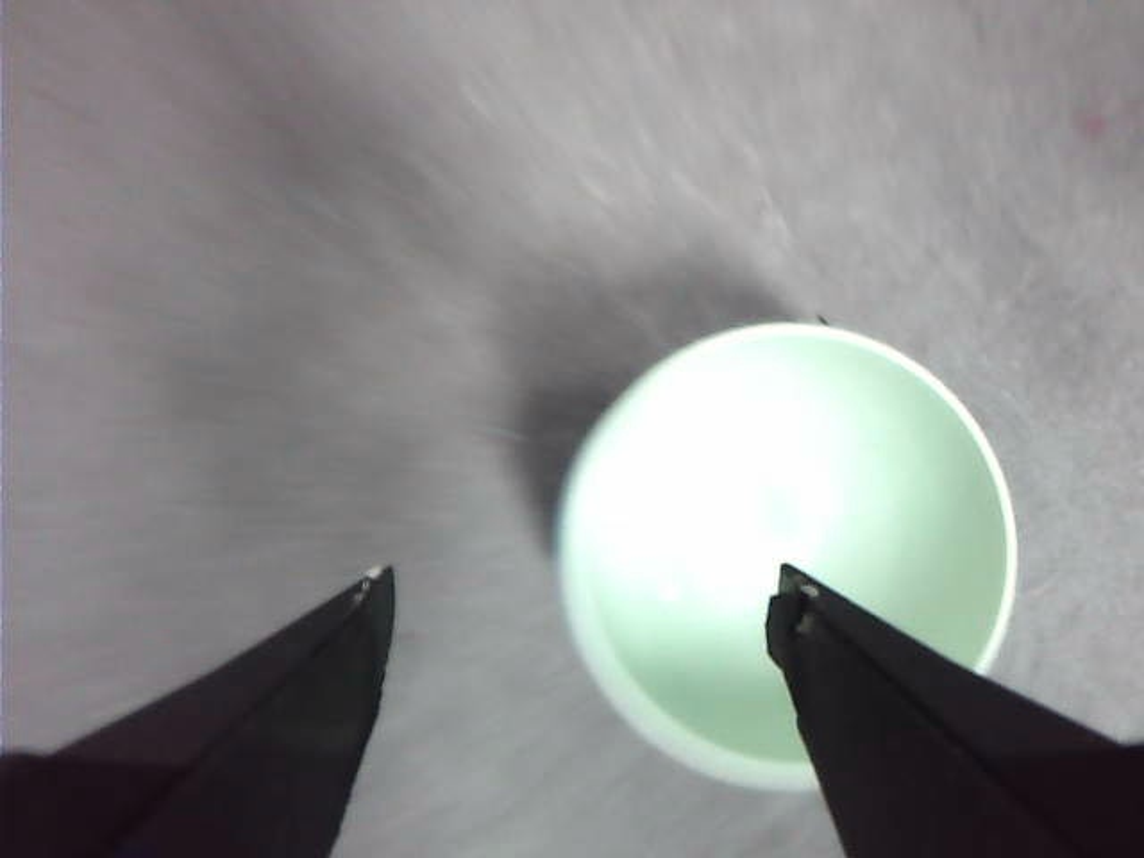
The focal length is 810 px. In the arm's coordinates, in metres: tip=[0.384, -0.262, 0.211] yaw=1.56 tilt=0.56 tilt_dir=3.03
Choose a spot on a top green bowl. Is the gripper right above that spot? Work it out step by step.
Top green bowl: at (787, 538)
Going straight down, the gripper lands at: (556, 596)
Error right in the picture ≈ 0.094 m
Error up in the picture ≈ 0.023 m
Picture right, in the arm's axes = (cos(yaw), sin(yaw)) = (cos(1.56), sin(1.56)) = (0.011, 1.000)
Picture up, in the arm's axes = (-sin(yaw), cos(yaw)) = (-1.000, 0.011)
Move = error right × picture right + error up × picture up = 0.094 × (0.011, 1.000) + 0.023 × (-1.000, 0.011) = (-0.022, 0.094) m
Goal = tip + move = (0.384, -0.262) + (-0.022, 0.094) = (0.362, -0.168) m
Length of the move = √((-0.022)² + 0.094²) = 0.097 m
Lined up (within 0.02 m)? 0.097 ≥ 0.02, so no
